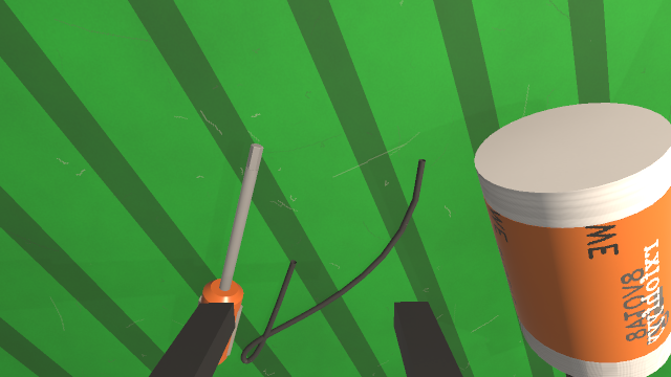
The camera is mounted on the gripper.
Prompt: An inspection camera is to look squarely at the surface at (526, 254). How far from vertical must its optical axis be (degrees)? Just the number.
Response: 63

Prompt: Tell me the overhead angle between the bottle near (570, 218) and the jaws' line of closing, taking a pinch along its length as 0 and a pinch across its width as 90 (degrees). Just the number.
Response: 67

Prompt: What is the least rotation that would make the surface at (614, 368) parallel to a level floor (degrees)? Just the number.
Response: 20

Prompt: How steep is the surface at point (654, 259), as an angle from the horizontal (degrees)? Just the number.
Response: 14

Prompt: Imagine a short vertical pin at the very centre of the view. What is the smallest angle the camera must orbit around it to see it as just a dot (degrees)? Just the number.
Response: 26

